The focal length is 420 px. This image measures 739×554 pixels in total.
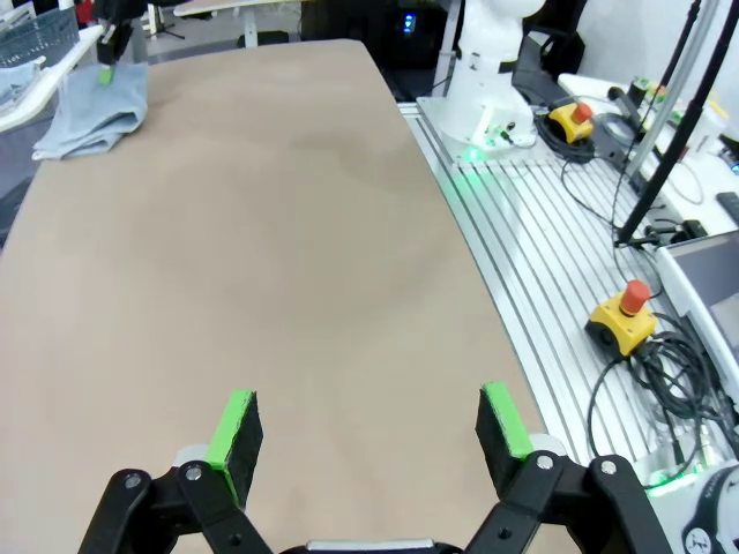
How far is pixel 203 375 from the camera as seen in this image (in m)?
0.34

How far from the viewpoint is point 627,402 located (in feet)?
1.62

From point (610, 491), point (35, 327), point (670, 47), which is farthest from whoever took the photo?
point (670, 47)

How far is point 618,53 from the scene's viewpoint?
81.43 inches

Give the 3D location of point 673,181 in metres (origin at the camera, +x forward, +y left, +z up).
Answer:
(0.750, -0.694, 0.235)

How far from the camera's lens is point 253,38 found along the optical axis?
1.47 meters

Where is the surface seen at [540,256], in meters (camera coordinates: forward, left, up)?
(0.638, -0.281, 0.046)

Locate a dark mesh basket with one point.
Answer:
(40,25)

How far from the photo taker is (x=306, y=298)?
0.40 m

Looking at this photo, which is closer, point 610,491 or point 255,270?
point 610,491

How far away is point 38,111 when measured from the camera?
25.87 inches

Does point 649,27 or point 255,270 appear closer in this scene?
point 255,270

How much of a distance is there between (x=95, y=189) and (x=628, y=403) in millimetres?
795

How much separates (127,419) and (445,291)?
1.063ft

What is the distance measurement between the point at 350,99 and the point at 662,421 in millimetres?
681

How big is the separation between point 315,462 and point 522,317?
0.38 m

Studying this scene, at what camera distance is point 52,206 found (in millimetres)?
458

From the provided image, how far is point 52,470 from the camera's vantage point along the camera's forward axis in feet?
0.89

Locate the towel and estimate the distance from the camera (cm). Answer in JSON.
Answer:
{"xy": [87, 110], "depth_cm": 53.4}
